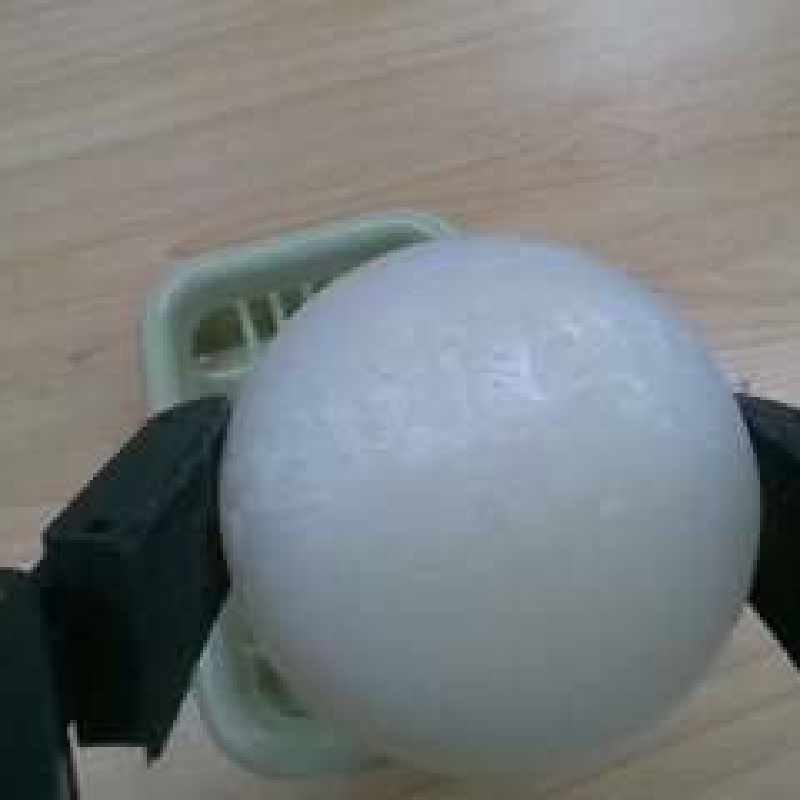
Q: If this photo were printed as a transparency, would the pale green soap dish located at 225,298 appear on the left or right when viewed face-down?
(1) left
(2) right
A: 2
Q: From which side should air be blown at the pale green soap dish located at 225,298 to move it toward the photo's middle, right or left?
(1) right
(2) left
A: 2
